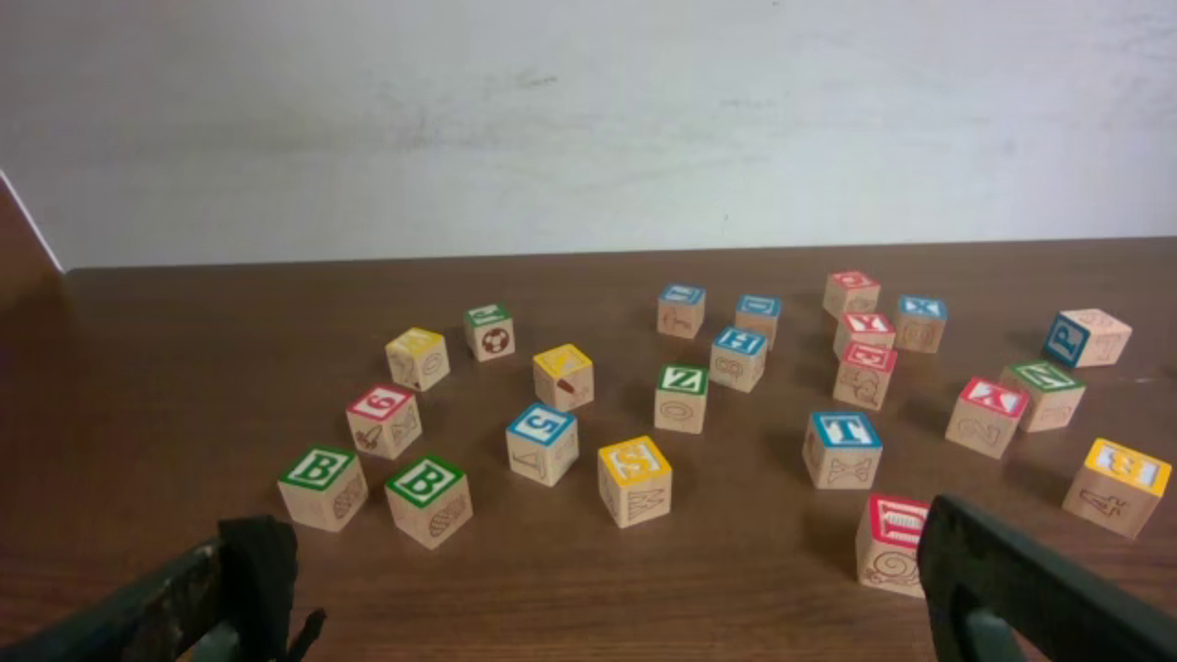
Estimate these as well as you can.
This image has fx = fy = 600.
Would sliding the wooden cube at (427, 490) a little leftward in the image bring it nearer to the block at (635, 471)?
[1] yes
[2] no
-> 2
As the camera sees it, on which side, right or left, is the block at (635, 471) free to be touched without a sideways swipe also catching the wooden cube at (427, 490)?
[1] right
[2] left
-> 1
